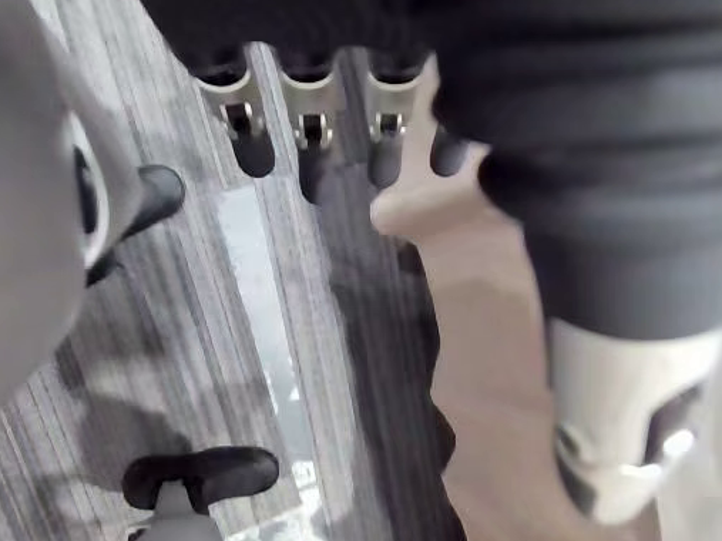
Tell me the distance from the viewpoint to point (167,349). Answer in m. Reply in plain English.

That's 0.557 m.

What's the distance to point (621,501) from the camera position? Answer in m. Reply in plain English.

I'd estimate 0.083 m.

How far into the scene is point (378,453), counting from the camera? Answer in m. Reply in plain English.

About 0.668 m from the camera.

